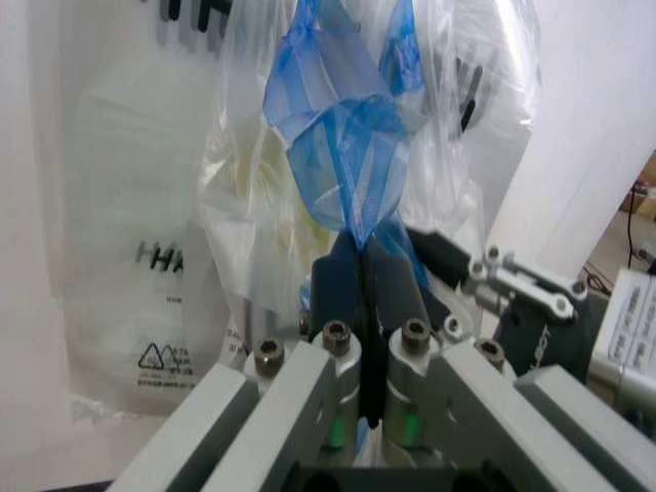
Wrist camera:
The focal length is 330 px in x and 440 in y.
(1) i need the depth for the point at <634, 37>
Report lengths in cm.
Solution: approximately 37 centimeters
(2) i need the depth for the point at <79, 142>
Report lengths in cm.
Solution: approximately 19 centimeters
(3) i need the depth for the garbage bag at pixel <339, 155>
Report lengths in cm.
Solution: approximately 12 centimeters
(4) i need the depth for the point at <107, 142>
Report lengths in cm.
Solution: approximately 20 centimeters
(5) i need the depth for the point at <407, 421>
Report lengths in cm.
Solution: approximately 9 centimeters
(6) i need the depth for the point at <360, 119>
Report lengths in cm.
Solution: approximately 12 centimeters
